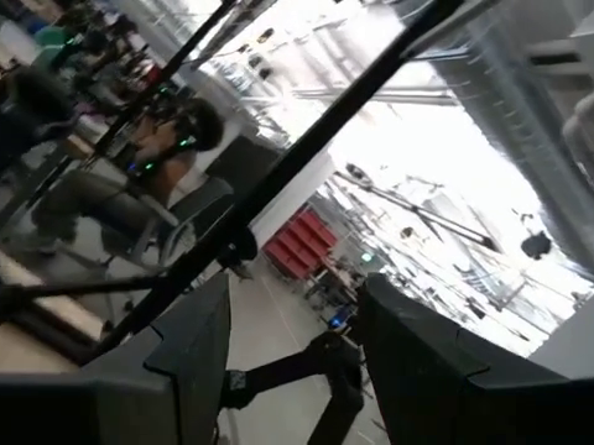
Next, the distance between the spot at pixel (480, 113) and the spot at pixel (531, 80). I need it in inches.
They're about 13.0 in apart.
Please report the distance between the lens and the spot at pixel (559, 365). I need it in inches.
The camera is 116.2 in from the spot at pixel (559, 365).
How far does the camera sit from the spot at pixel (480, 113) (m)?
Roughly 2.841 m from the viewpoint.
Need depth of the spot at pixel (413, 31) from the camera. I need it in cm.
It's about 67.6 cm away.
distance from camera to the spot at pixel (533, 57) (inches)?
It's roughly 103.4 in from the lens.
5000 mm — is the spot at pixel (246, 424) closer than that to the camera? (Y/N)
Y
